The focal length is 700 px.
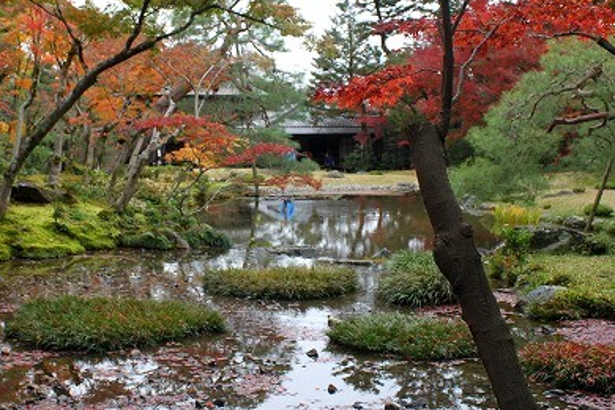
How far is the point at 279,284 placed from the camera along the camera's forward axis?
11.6 m

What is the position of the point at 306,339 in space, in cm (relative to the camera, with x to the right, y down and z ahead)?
(-2, 168, 897)

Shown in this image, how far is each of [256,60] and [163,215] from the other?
6344mm

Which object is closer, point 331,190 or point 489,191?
point 489,191

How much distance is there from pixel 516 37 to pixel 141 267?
27.8 ft

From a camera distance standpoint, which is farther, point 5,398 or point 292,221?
point 292,221

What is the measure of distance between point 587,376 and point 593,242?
28.7 ft

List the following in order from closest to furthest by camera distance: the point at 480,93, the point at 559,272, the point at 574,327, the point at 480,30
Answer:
1. the point at 480,30
2. the point at 574,327
3. the point at 559,272
4. the point at 480,93

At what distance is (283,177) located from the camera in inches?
799

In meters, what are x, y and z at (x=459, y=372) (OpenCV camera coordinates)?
(1.59, 1.77, 7.75)

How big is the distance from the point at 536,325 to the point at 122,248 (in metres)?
10.2

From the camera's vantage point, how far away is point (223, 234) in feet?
60.9

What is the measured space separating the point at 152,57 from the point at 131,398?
12.7 meters

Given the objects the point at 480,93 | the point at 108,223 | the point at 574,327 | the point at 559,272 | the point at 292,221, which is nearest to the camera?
the point at 574,327

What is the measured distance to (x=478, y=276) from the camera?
2.97 meters

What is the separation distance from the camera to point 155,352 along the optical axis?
8.01 meters

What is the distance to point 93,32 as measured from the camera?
1349 cm

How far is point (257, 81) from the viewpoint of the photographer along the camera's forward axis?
29814 mm

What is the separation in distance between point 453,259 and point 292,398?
4238 millimetres

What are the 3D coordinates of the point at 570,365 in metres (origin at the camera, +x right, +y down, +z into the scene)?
(2.56, 1.56, 7.29)

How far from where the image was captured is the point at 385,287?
11.5 metres

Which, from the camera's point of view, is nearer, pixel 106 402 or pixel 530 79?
pixel 106 402

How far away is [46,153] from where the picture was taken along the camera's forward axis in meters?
23.0
